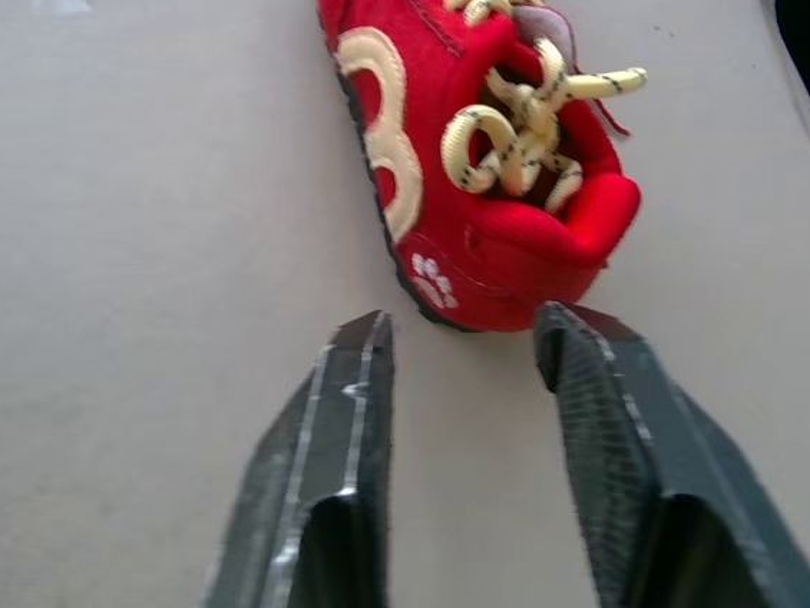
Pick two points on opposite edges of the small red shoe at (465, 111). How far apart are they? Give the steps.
Actual span ≈ 5.7 cm
Opposite edges: (363, 142), (589, 74)
Span in pixels = √((589 − 363)² + (142 − 74)²) = 236 px
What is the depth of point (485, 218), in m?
0.116
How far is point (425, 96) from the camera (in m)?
0.123
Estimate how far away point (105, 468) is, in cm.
12.5
